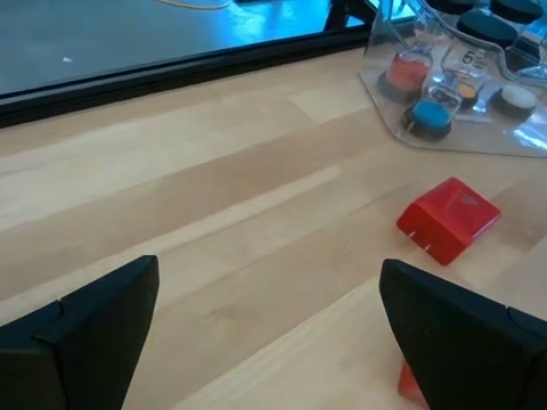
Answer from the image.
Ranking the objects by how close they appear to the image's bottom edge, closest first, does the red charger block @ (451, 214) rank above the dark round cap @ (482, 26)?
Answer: Yes
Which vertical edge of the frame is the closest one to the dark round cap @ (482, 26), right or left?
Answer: Right
